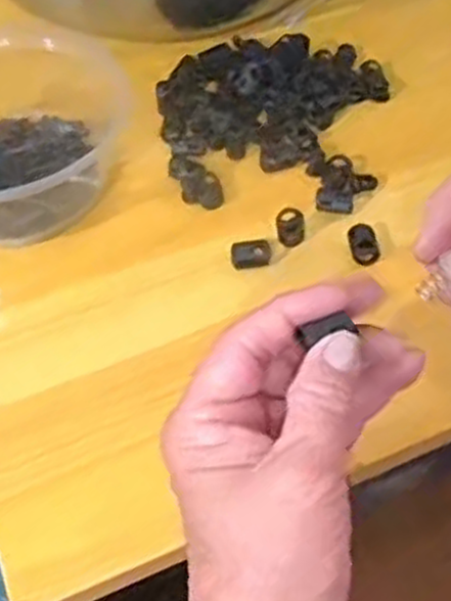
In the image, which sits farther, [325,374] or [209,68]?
[209,68]

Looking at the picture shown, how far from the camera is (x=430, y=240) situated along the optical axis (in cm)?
28.0

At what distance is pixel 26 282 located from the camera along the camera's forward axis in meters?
0.415

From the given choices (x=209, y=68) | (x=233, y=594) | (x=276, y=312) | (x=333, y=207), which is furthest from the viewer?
(x=209, y=68)

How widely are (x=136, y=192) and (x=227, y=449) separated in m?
0.216

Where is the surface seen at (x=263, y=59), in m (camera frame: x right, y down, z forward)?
(0.023, -0.148, 0.497)

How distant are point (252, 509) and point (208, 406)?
3.8 centimetres

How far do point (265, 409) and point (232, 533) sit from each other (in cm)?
5.1

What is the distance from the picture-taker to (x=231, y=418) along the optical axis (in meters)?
0.275

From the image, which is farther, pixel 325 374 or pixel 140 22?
pixel 140 22

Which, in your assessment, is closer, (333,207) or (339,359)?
(339,359)

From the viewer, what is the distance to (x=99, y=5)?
19.74 inches

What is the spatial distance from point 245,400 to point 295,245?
0.150m

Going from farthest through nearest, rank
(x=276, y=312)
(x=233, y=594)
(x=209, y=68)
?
(x=209, y=68) > (x=276, y=312) > (x=233, y=594)

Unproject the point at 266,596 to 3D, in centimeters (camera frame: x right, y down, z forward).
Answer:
(1.2, 8.8, 24.9)

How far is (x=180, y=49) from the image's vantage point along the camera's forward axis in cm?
51.3

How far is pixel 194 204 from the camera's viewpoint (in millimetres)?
440

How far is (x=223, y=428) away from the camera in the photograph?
0.889 feet

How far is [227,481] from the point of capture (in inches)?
10.22

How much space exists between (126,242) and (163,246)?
0.020 meters

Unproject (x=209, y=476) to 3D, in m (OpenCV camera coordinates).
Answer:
(-0.005, 0.056, 0.263)

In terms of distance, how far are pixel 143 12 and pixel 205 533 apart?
0.354 meters

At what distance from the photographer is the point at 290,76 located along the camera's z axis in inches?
19.14
